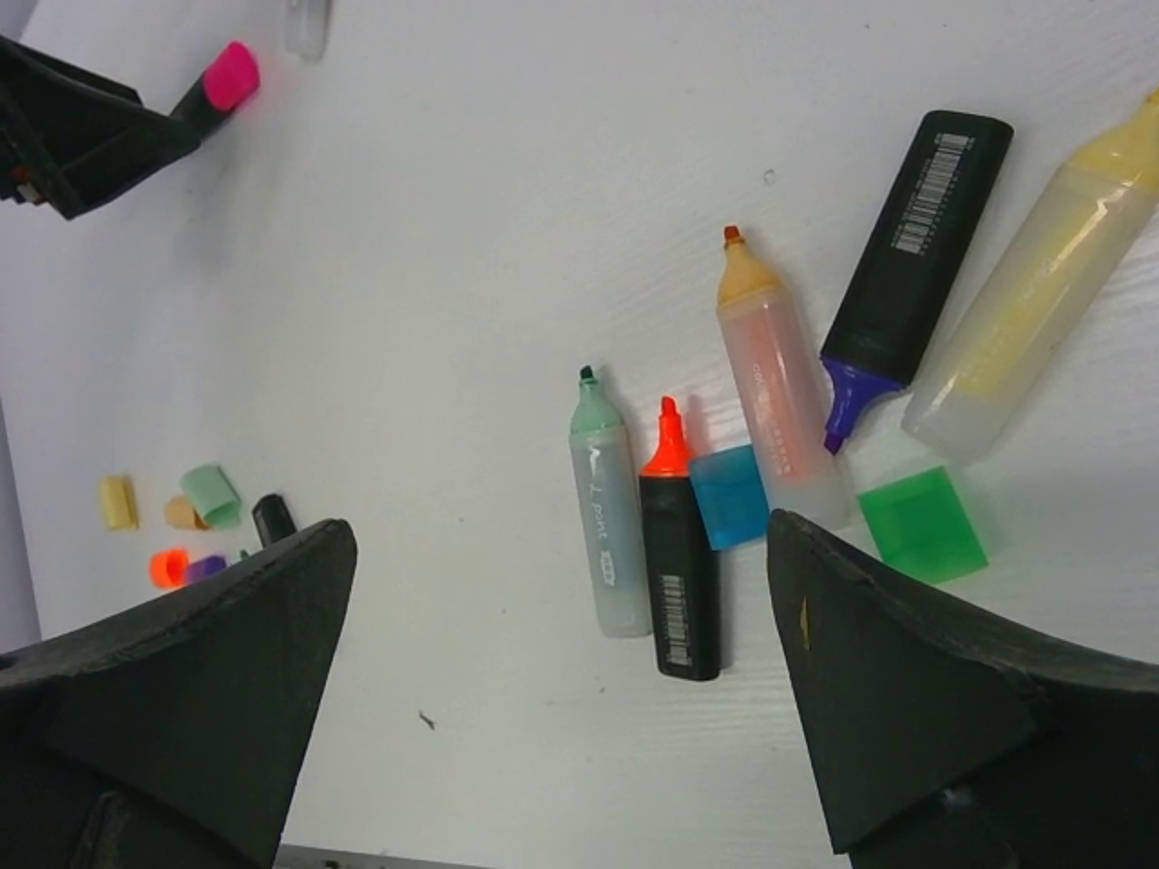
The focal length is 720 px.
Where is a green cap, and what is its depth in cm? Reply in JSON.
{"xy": [919, 524], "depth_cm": 20.3}
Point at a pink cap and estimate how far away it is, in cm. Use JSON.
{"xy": [230, 80], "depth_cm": 40.6}
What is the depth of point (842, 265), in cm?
22.1
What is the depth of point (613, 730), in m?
0.286
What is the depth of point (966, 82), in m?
0.198
